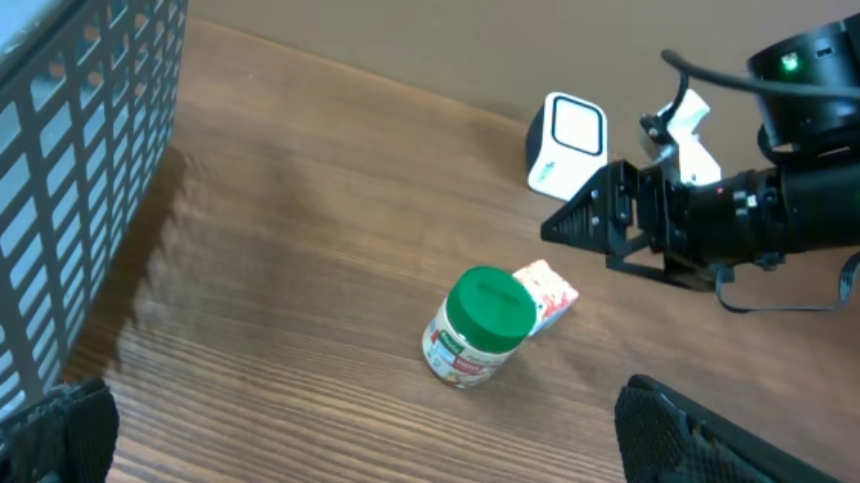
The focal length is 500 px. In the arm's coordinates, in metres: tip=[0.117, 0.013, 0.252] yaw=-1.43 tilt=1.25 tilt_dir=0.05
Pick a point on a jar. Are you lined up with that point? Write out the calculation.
Jar: pixel (482, 325)
Going straight down, the gripper lands: below the picture
Gap right in the picture ≈ 0.134 m
Gap up in the picture ≈ 0.160 m
Picture right, in the arm's axes = (cos(yaw), sin(yaw)) = (cos(-1.43), sin(-1.43)) = (0.140, -0.990)
Picture up, in the arm's axes = (-sin(yaw), cos(yaw)) = (0.990, 0.140)
Move = gap right × picture right + gap up × picture up = 0.134 × (0.140, -0.990) + 0.160 × (0.990, 0.140) = (0.177, -0.110) m
Target = tip + move = (0.117, 0.013) + (0.177, -0.110) = (0.294, -0.097) m
Length of the move = √(0.177² + (-0.110)²) = 0.208 m
Lined up (within 0.02 m)? 0.208 ≥ 0.02, so no
